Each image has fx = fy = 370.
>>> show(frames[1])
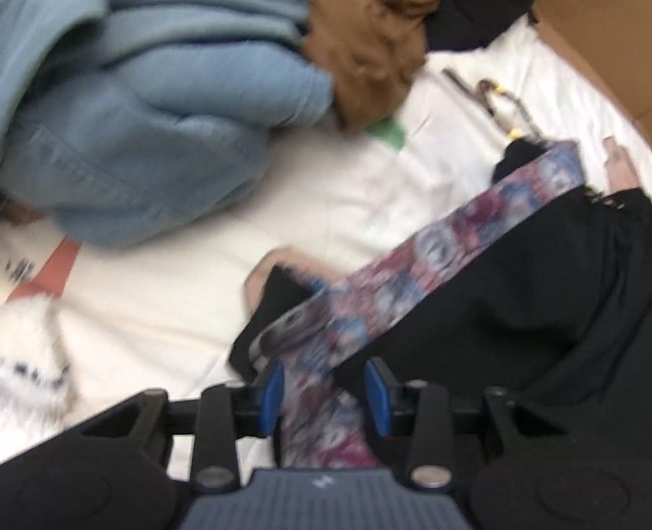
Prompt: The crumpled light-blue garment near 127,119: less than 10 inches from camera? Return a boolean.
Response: true

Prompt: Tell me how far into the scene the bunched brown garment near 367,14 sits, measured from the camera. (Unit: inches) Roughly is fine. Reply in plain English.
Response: It's roughly 9 inches from the lens.

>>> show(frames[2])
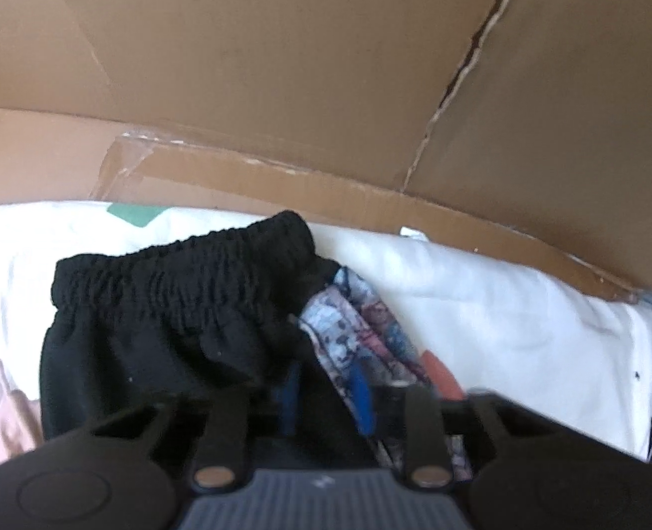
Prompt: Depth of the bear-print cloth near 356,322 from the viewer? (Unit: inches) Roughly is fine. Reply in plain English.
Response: That's 6 inches.

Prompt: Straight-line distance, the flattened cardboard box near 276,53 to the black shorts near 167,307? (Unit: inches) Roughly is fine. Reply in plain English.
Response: Approximately 5 inches.

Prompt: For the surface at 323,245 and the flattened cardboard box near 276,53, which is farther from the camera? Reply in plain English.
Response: It would be the surface at 323,245.

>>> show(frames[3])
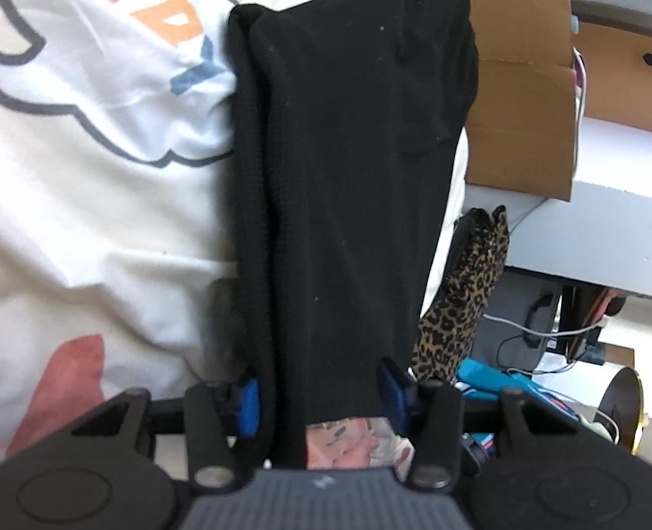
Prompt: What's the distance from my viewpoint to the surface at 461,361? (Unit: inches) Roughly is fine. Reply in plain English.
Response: Depth: 22 inches.

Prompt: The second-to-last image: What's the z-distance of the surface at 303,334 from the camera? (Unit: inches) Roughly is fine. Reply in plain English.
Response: 6 inches.

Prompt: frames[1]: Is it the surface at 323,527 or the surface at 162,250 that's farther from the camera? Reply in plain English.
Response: That's the surface at 162,250.

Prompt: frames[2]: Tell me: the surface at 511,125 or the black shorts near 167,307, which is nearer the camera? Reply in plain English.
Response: the surface at 511,125

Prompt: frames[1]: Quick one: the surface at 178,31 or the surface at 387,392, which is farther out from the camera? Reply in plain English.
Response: the surface at 178,31

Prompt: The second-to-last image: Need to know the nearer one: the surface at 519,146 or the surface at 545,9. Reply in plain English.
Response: Closer: the surface at 545,9

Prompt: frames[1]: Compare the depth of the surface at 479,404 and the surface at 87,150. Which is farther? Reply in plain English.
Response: That would be the surface at 87,150.

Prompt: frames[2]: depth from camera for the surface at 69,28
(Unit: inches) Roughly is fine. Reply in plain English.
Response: It's roughly 6 inches from the lens.

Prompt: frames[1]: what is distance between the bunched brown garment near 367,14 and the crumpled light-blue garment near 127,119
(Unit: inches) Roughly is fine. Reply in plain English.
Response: About 8 inches.

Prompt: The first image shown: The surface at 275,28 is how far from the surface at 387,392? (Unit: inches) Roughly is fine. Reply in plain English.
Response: Around 9 inches.

